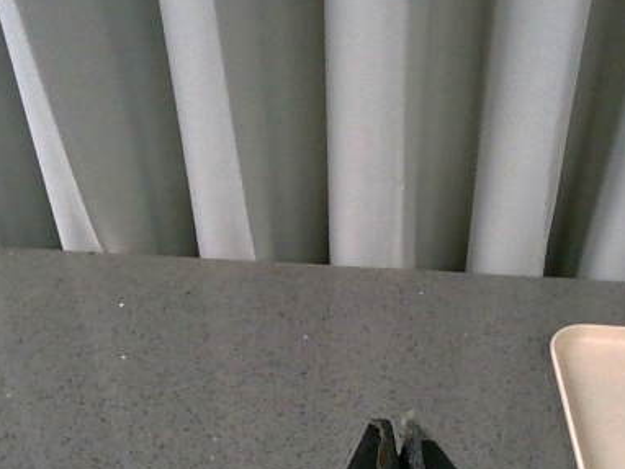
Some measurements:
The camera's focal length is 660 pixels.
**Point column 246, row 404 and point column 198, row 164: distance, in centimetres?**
23.2 centimetres

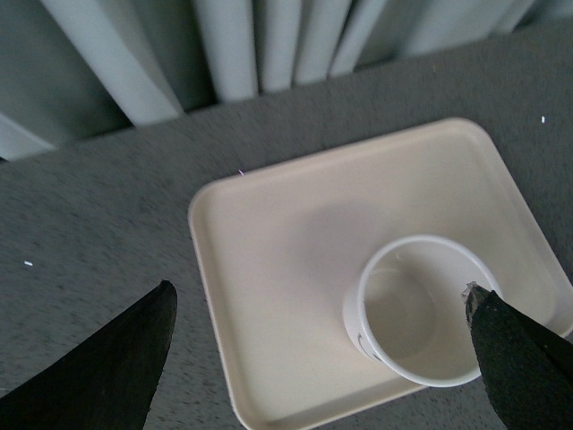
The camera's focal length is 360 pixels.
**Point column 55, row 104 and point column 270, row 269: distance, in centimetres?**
25.8 centimetres

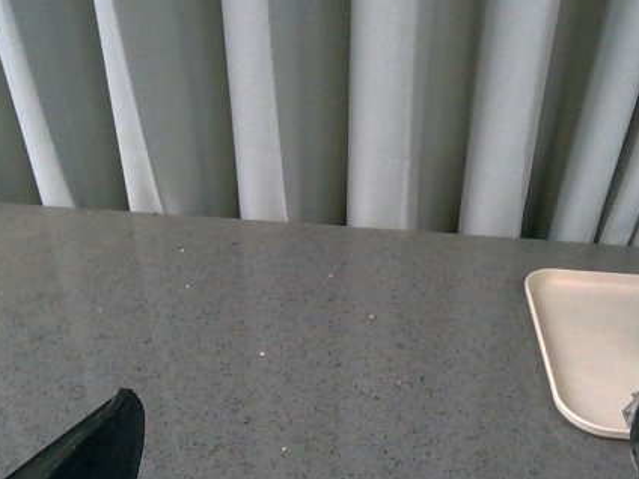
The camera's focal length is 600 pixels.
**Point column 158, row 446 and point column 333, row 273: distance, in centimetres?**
27.2 centimetres

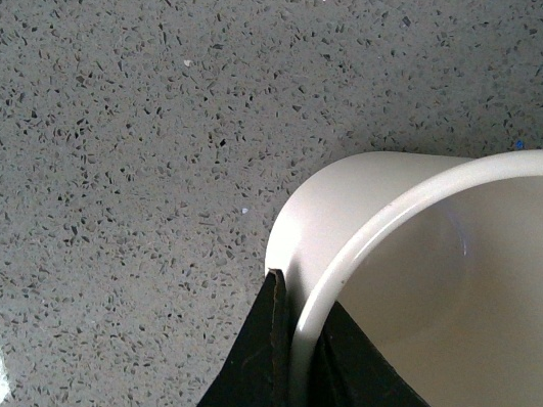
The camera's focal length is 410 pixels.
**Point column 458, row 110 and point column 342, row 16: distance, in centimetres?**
6.0 centimetres

